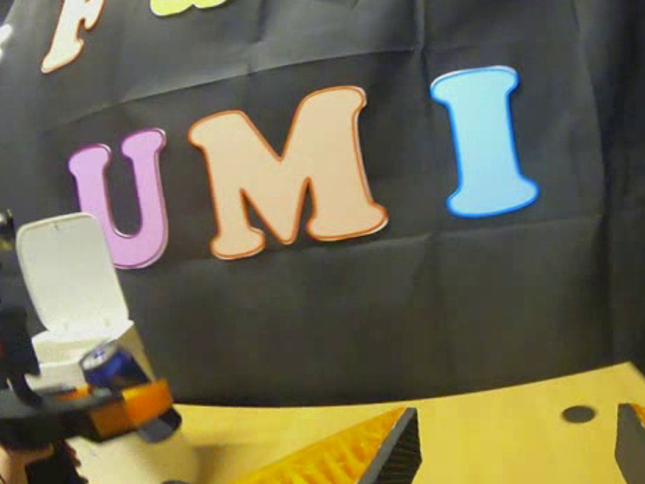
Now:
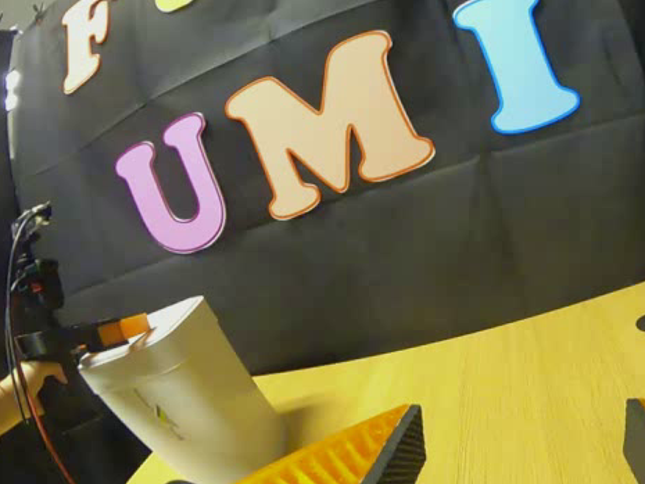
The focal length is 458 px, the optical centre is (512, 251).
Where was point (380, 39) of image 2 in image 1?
[355, 96]
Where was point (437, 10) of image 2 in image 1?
[417, 76]
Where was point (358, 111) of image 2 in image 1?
[319, 166]
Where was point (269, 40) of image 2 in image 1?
[248, 72]
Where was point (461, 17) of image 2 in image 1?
[438, 88]
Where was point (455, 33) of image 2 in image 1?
[429, 104]
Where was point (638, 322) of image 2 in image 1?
[564, 413]
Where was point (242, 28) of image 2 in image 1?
[225, 52]
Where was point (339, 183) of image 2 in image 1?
[285, 234]
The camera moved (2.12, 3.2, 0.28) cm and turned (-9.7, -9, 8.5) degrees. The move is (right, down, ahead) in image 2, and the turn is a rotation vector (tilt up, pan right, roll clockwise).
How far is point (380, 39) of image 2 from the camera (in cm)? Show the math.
Same point in image 1: (355, 96)
Lens distortion: too large to triangulate
Depth by eye ≈ 76.3 cm
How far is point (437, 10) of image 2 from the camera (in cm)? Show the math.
Same point in image 1: (417, 76)
Lens distortion: too large to triangulate
Depth by eye ≈ 75.7 cm
